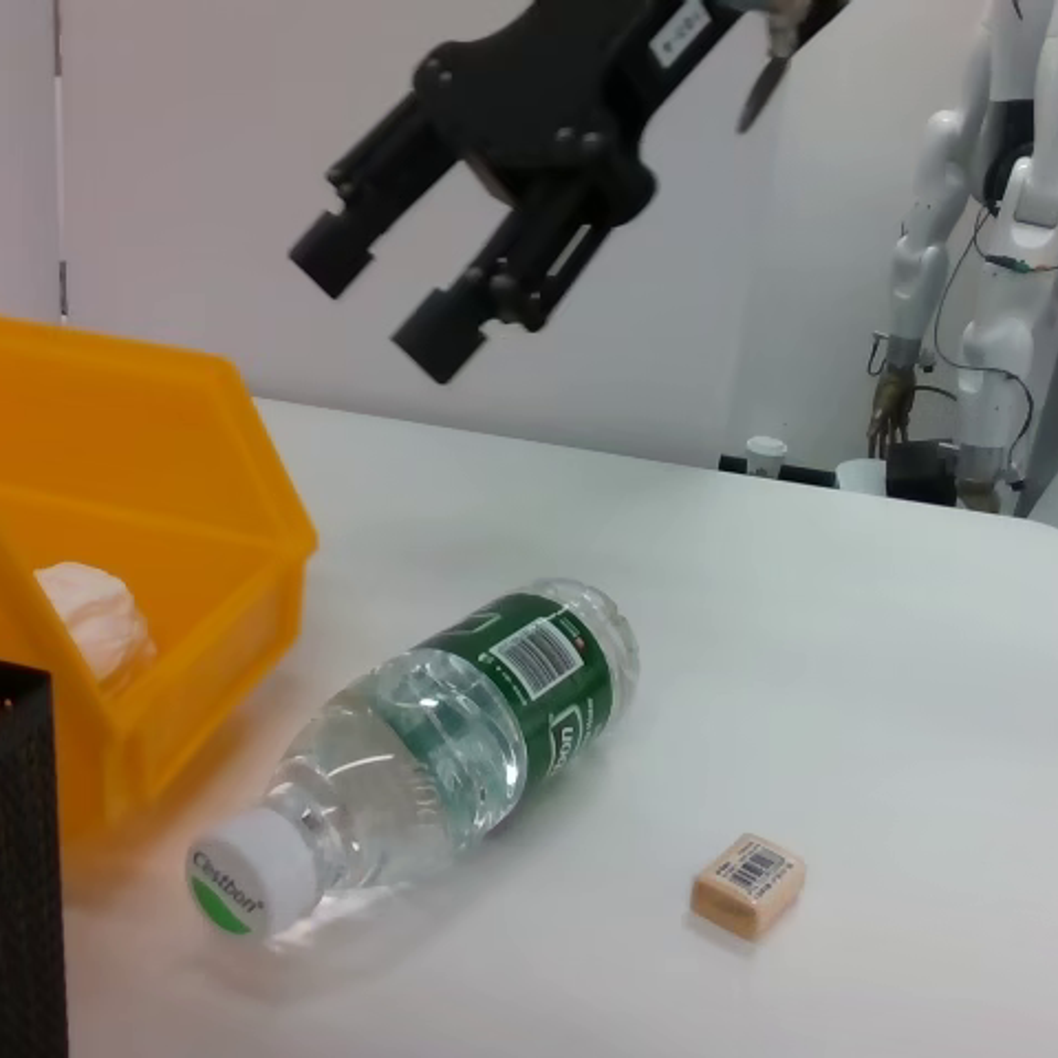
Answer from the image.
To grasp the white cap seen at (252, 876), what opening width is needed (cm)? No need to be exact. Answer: roughly 3 cm
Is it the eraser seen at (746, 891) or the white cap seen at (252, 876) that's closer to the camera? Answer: the white cap
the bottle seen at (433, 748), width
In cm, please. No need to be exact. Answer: It's about 6 cm across.
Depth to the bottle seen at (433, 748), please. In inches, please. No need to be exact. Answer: About 15 in.
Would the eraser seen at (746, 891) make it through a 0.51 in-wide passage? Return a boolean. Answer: false
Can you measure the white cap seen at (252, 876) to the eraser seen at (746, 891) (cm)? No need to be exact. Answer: About 14 cm apart.
